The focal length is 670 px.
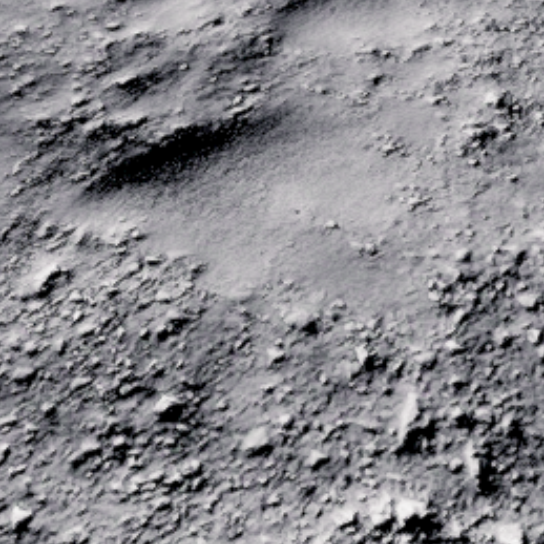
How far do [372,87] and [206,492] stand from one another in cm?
227

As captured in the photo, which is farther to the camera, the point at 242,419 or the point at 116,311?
the point at 116,311

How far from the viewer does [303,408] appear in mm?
2644

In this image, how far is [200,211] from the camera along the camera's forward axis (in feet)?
10.5

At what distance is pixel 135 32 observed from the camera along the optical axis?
427cm

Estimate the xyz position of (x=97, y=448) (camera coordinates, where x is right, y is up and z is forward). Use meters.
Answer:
(-0.65, -0.63, 2.56)

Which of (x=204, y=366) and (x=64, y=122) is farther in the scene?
(x=64, y=122)

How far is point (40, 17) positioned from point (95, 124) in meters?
1.33

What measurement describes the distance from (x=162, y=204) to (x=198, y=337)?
2.50ft

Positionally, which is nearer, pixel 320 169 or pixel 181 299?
pixel 181 299

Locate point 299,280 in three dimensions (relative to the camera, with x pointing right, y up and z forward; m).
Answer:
(0.10, -0.02, 2.93)

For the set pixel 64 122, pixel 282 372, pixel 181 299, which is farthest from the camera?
pixel 64 122

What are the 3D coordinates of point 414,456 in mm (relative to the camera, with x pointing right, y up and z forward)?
(461, -598, 2551)

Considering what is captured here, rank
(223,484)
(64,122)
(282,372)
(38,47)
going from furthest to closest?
1. (38,47)
2. (64,122)
3. (282,372)
4. (223,484)

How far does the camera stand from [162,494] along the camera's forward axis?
2.47m

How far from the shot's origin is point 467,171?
3.23 meters

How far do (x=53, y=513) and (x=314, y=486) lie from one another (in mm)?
893

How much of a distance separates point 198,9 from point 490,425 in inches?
125

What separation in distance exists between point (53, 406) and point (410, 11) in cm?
311

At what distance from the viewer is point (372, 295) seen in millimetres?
2887

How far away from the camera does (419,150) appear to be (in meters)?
3.35

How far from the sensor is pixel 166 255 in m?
3.04

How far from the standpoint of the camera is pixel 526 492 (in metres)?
2.49
